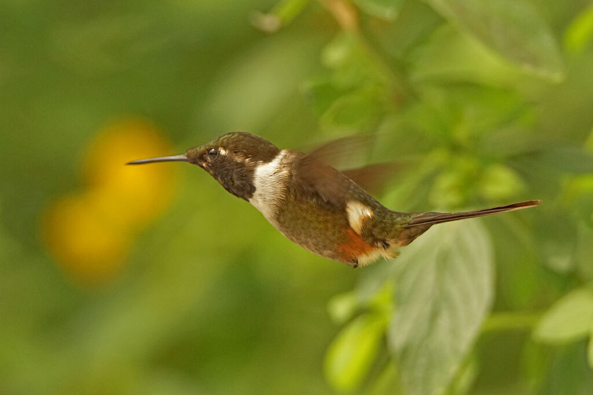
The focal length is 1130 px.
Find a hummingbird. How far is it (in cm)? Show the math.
Position in the image: (314, 197)
Endpoints: (132, 161), (533, 205)
Span in pixels = sqrt((533 - 132)**2 + (205 - 161)**2) = 403 px
Actual span ~ 8.0 cm
Depth = focal length * actual span / span in pixels = 1130 * 8.0 / 403 = 22.4 cm
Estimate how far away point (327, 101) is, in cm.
29.1
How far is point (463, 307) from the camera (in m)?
0.27
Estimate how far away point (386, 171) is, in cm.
23.3
